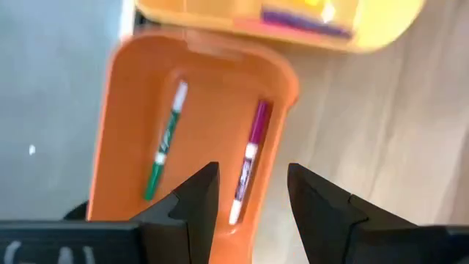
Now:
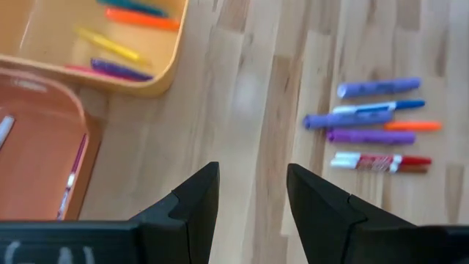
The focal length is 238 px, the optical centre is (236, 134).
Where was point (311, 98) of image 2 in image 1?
out of view
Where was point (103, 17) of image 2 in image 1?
out of view
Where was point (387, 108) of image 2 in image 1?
out of view
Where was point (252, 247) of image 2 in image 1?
hidden
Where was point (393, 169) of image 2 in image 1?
out of view
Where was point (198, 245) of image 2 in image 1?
on the gripper
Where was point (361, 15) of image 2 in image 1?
out of view
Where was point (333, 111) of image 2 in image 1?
out of view
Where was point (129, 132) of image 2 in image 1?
[304, 97]
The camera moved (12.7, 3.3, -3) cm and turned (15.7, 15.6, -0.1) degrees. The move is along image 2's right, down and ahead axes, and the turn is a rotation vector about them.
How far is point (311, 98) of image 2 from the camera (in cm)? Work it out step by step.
Match in image 1: out of view, so can't triangulate
Depth by eye: about 32.0 cm
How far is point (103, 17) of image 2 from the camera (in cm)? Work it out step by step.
Match in image 1: out of view, so can't triangulate
Depth by eye: about 29.2 cm
